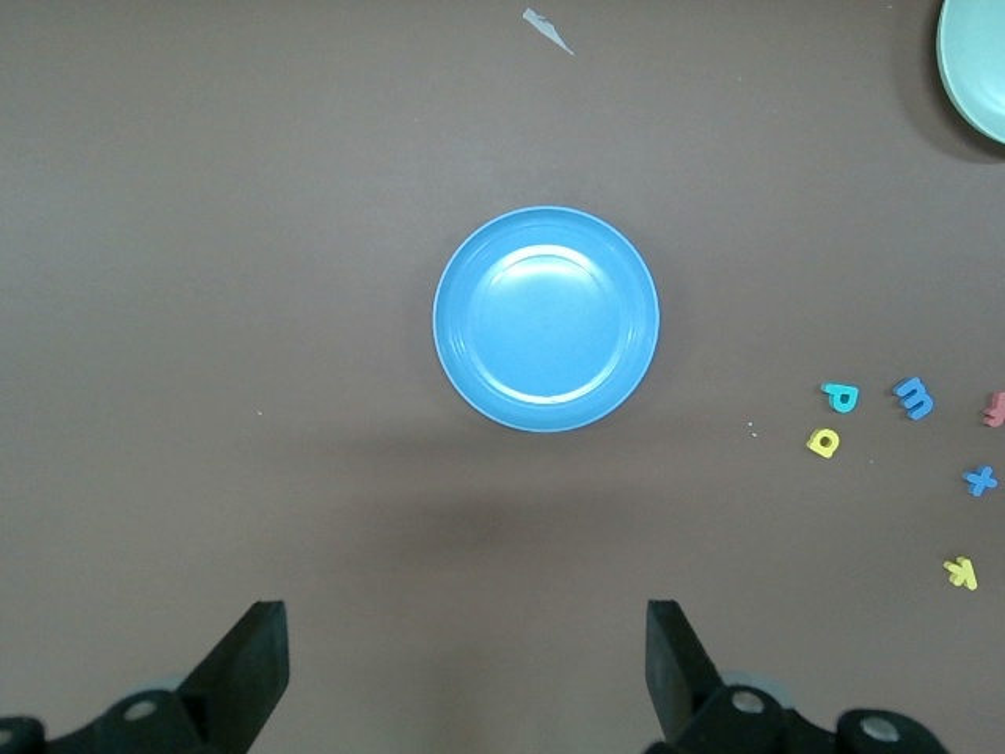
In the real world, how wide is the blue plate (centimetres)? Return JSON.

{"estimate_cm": 19.9}

